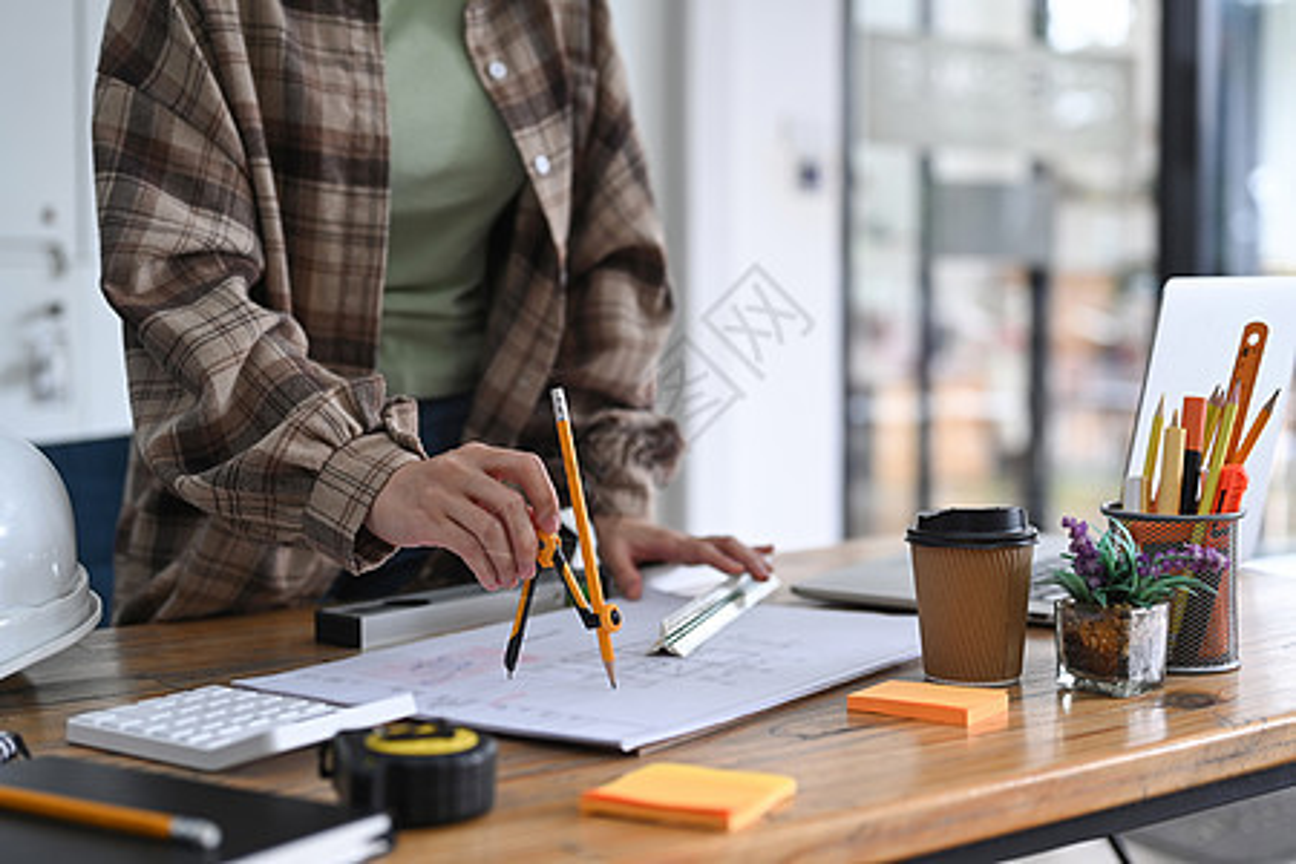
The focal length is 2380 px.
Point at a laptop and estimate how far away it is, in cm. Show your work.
Pixel: (900, 583)
Edge pixels: (793, 588), (1061, 588)
Size in the image = 1061 − 793 = 268 px
Physical size ≈ 20.1 cm
Depth = focal length × physical size ÷ size in the image = 2380 × 20.1 ÷ 268 = 178.5 cm
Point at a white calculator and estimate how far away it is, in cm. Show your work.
Pixel: (226, 724)
Edge pixels: (67, 735), (413, 712)
Size in the image = √((413 − 67)² + (735 − 712)²) = 347 px
Physical size ≈ 19.1 cm
Depth = focal length × physical size ÷ size in the image = 2380 × 19.1 ÷ 347 = 131.0 cm
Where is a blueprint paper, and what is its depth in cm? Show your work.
Pixel: (643, 681)
Edge pixels: (240, 681), (914, 652)
Size in the image = √((914 − 240)² + (681 − 652)²) = 675 px
Physical size ≈ 41.6 cm
Depth = focal length × physical size ÷ size in the image = 2380 × 41.6 ÷ 675 = 146.7 cm
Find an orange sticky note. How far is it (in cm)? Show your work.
Pixel: (692, 796)
Edge pixels: (583, 796), (796, 790)
Size in the image = √((796 − 583)² + (796 − 790)²) = 213 px
Physical size ≈ 10.7 cm
Depth = focal length × physical size ÷ size in the image = 2380 × 10.7 ÷ 213 = 119.6 cm
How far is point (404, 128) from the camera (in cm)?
196.1
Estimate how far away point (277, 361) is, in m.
1.62
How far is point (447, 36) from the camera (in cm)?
198.5
